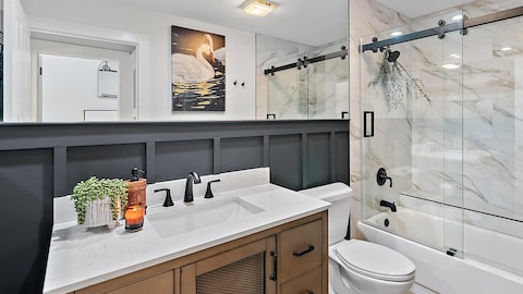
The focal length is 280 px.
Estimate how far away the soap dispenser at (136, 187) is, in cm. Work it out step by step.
Opposite edges: (137, 167), (137, 204)
Actual size ≈ 16.0 cm
Size in pixels = 204 - 167 = 37 px
Distance from the camera = focal length · actual size / size in pixels = 280 · 16.0 / 37 = 121.1 cm
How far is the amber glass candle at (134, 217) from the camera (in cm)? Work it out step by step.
Opposite edges: (134, 203), (134, 230)
Actual size ≈ 10.4 cm
Size in pixels = 230 - 203 = 27 px
Distance from the camera = focal length · actual size / size in pixels = 280 · 10.4 / 27 = 107.9 cm
